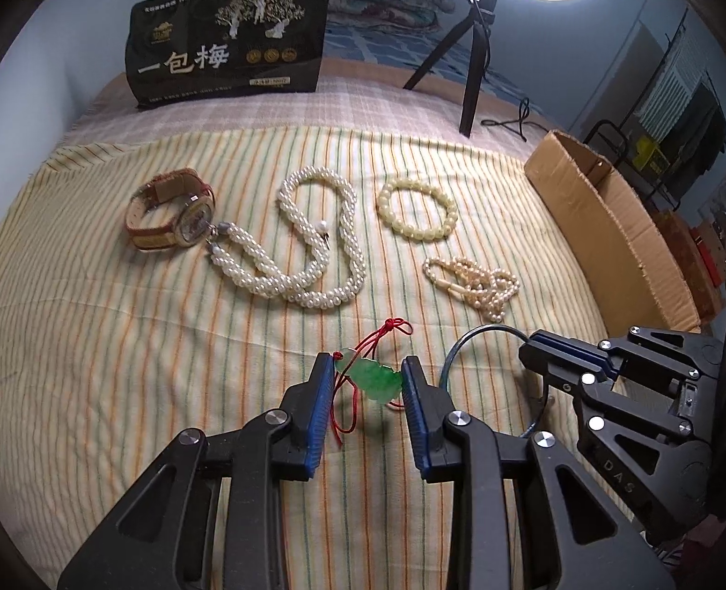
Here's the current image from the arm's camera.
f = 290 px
Q1. Do you have the striped bedspread in sight? Answer yes or no.
A1. Yes.

Q2. Point to a jade pendant.
A2. (375,376)

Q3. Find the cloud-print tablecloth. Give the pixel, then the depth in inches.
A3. I can't tell, because I don't see any cloud-print tablecloth.

Q4. What's the camera's distance to pixel (470,159)? Tell me briefly.
A4. About 9.9in from the camera.

